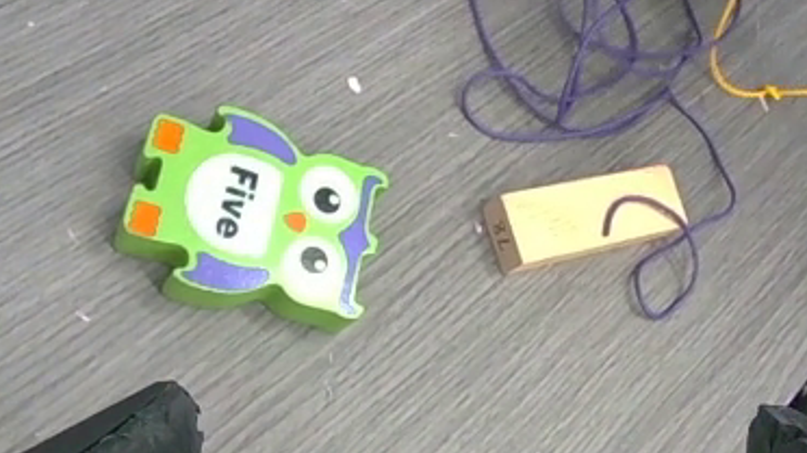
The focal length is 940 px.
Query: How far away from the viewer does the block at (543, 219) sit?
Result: The block at (543, 219) appears at a camera distance of 31.2cm.
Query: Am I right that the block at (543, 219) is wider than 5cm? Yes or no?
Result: No
